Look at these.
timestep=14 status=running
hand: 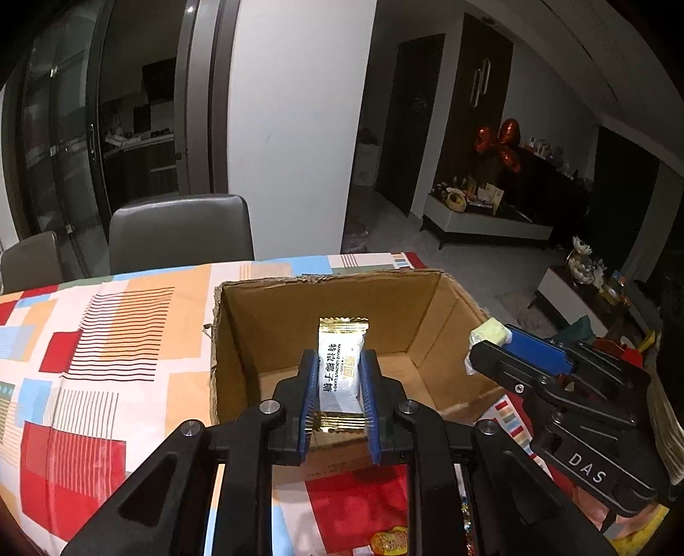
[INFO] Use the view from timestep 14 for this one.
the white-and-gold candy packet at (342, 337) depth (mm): 128
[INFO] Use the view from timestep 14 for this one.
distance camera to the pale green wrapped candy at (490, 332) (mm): 140
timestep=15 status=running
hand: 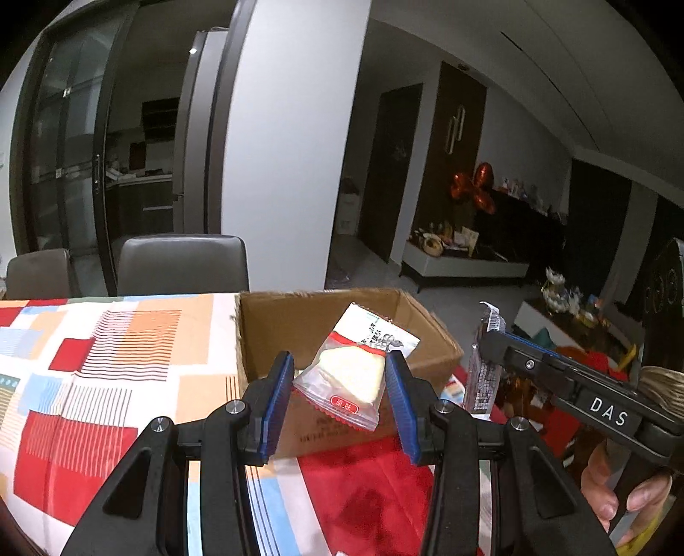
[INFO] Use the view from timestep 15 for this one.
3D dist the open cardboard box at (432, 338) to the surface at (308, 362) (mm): 186
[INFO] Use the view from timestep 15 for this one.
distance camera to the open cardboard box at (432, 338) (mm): 315
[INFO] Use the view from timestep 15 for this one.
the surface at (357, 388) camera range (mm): 112
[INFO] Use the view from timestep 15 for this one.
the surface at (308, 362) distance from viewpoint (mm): 385
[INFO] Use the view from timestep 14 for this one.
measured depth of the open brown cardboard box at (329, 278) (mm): 240
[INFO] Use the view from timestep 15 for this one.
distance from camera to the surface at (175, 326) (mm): 441
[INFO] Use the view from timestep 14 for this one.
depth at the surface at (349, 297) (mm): 259
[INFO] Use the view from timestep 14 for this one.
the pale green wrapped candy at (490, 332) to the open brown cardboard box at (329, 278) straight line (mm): 146
